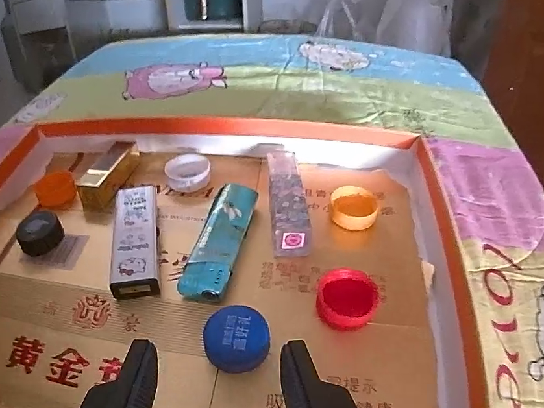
Question: Is the teal lighter over 10 mm wide? True or false?
Answer: True

Question: Is the blue cap @ [237, 331] narrow enough for the robot's fingers, which open to 70 mm? True or false?
Answer: True

Question: In the camera image, is the teal lighter up or down from the blue cap @ [237, 331]?
Answer: Up

